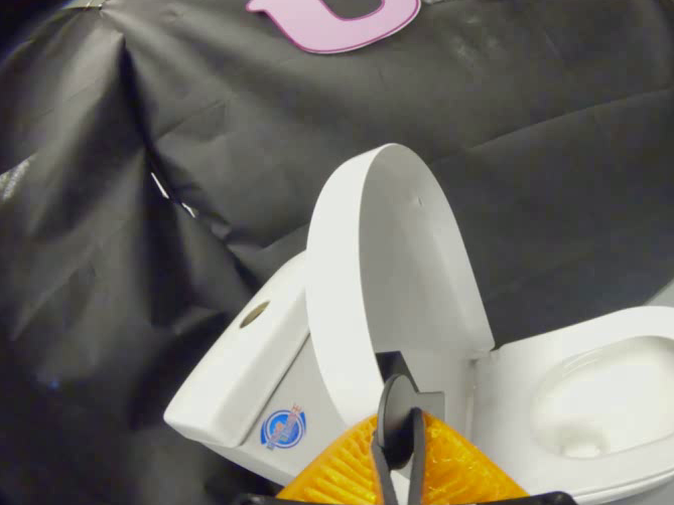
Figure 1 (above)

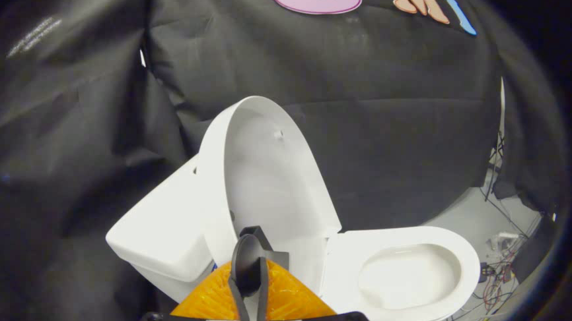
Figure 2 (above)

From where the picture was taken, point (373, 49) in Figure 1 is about 46.3 centimeters away.
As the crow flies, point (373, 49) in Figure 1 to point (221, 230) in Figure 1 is 46.8 centimeters.
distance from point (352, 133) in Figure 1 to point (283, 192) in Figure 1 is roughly 17.0 centimeters
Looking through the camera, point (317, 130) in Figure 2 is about 56.3 centimeters away.
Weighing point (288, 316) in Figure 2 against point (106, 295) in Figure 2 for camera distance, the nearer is point (288, 316) in Figure 2.
